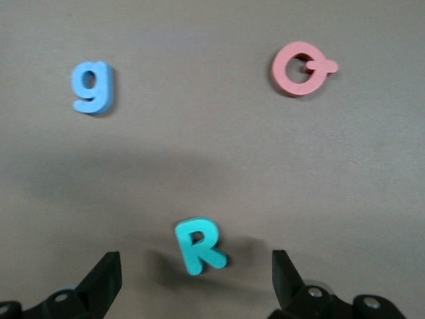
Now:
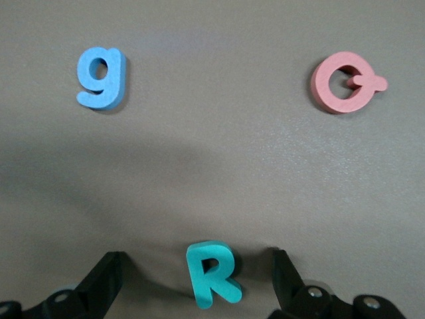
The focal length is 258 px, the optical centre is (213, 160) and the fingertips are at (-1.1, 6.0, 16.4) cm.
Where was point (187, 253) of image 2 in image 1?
[176, 228]
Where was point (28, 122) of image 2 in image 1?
[37, 130]
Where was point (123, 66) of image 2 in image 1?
[109, 75]
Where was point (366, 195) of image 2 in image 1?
[330, 166]
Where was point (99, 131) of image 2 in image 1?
[95, 132]
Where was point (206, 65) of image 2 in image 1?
[179, 66]
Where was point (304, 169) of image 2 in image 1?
[272, 148]
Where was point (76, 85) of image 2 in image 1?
[72, 95]
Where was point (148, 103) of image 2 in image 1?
[133, 104]
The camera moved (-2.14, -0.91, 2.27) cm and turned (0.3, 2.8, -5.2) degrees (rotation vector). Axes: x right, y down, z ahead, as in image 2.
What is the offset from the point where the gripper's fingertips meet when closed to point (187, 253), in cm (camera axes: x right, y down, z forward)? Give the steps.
Match in image 1: (176, 228)
Lens distortion: small
Corrected for the turn = (176, 228) rotated by (-0.3, -2.8, 5.2) degrees = (157, 226)
Parallax in x = 157 - 187 = -30 px
Pixels from centre = 157 - 213 = -56 px
Depth = (focal length · move right - pixels from centre · move ahead) / parallax = (258 · (-2.14) - (-56) · 2.27) / (-30) = (-552.12 - (-127.12)) / (-30) = -425 / (-30) = 14.2 cm
Right of the camera = (x - centre x) · depth / focal length = (187 - 213) · 14.2 / 258 = -1.4 cm
Down from the camera = (y - centre y) · depth / focal length = (253 - 160) · 14.2 / 258 = 5.1 cm
From the fingertips = (right, down, depth) - fingertips = (-1.4, 5.1, 14.2) - (-1.1, 6.0, 16.4) = (-0.3, -0.9, -2.2) cm
Is that point where the fingertips would close? maybe
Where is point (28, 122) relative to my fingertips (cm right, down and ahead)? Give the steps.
Match in image 1: (37, 130)
Lens distortion: small
Corrected for the turn = (37, 130) rotated by (-0.3, -2.8, 5.2) degrees = (22, 113)
Parallax in y = 113 - 122 = -9 px, too small to triangulate
Depth by eye ≈ 15.1 cm
Right of the camera ≈ -11.0 cm
Down from the camera ≈ -2.3 cm
From the fingertips = (right, down, depth) - fingertips = (-11.0, -2.3, 15.1) - (-1.1, 6.0, 16.4) = (-9.9, -8.3, -1.3) cm
Is that point where the fingertips would close? no
